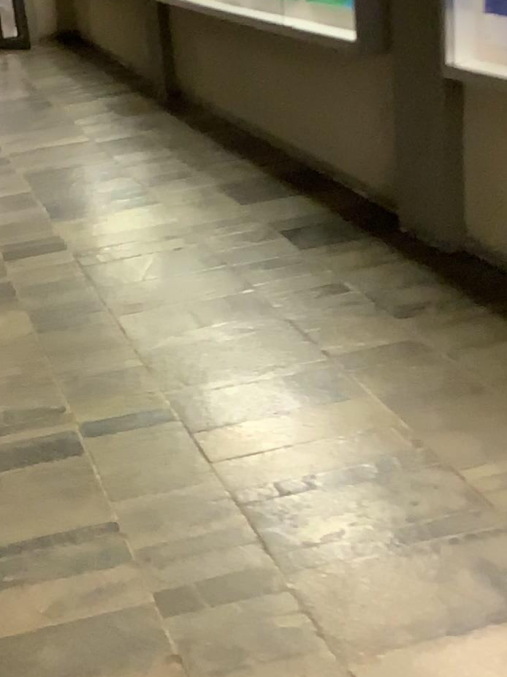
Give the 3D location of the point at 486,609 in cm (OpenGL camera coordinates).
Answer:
(49, -58, -254)

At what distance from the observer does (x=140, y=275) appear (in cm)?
482

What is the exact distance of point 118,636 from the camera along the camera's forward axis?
2.53 metres

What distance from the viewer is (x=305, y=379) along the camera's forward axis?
147 inches

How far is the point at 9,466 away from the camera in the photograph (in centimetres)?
333

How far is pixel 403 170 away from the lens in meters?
4.88

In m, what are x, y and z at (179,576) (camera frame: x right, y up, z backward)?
(-0.18, -0.56, -2.74)

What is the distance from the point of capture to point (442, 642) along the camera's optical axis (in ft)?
8.03

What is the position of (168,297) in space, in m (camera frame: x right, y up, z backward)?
(-0.34, 0.16, -4.56)

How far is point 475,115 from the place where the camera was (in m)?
4.50

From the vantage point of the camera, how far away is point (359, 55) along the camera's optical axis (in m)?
5.00

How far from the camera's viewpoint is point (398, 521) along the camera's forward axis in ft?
9.51
